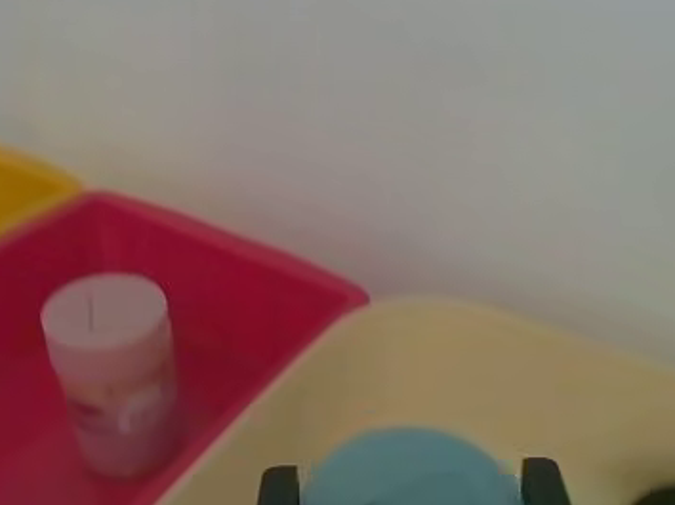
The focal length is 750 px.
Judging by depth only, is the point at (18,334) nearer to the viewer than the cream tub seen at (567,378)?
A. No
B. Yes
A
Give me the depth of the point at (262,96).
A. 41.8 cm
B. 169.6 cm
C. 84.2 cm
A
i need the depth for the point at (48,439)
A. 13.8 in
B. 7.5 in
A
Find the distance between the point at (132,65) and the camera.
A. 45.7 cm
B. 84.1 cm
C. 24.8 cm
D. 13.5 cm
A
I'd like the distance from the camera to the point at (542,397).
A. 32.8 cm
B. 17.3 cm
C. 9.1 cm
A
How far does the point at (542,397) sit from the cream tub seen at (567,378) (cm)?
1.6 cm.
